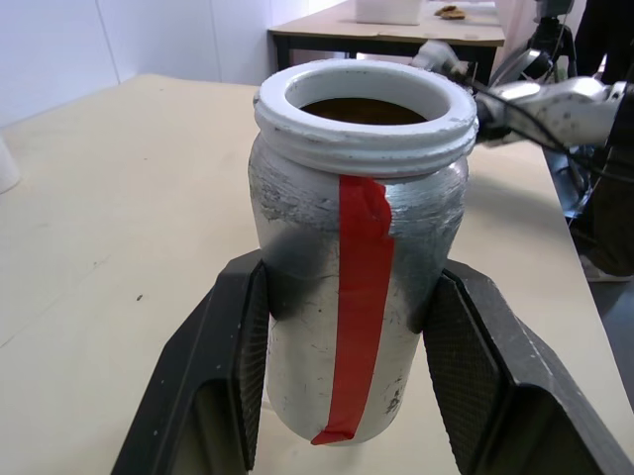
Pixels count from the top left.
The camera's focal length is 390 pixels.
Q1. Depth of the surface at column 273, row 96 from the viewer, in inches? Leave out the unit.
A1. 2.7

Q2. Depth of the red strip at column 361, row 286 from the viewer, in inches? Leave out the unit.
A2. 2.8

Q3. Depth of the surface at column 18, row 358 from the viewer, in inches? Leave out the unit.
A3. 9.9

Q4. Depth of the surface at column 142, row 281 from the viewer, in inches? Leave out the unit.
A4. 12.2

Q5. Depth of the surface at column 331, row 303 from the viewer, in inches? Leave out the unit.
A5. 3.0

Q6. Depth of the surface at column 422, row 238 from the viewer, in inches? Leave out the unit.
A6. 2.7

